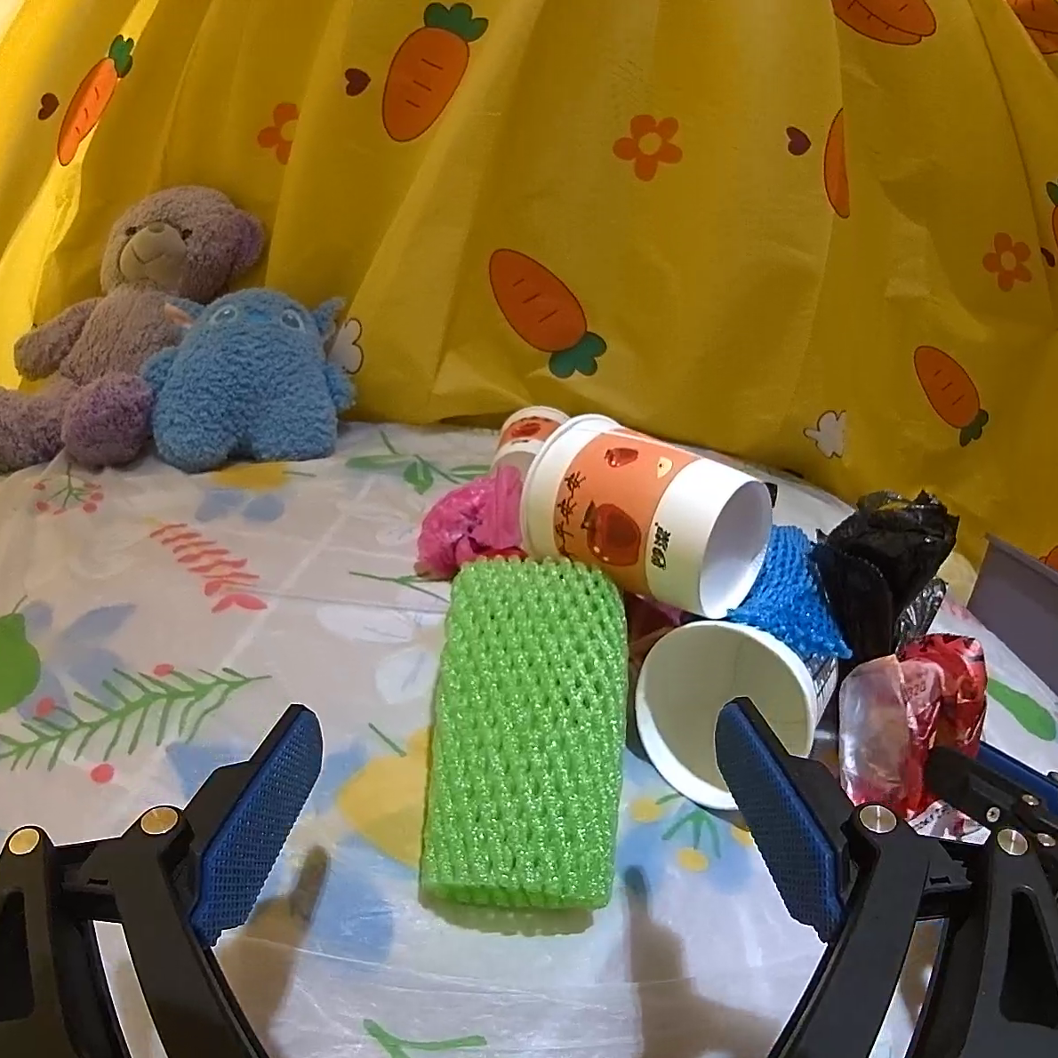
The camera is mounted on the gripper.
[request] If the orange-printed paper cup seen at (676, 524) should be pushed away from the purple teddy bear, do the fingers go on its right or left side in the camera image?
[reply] left
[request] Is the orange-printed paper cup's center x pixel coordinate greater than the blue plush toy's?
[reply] yes
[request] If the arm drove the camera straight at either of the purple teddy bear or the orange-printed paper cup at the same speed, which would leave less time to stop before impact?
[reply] the orange-printed paper cup
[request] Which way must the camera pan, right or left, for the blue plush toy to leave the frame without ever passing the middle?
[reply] right
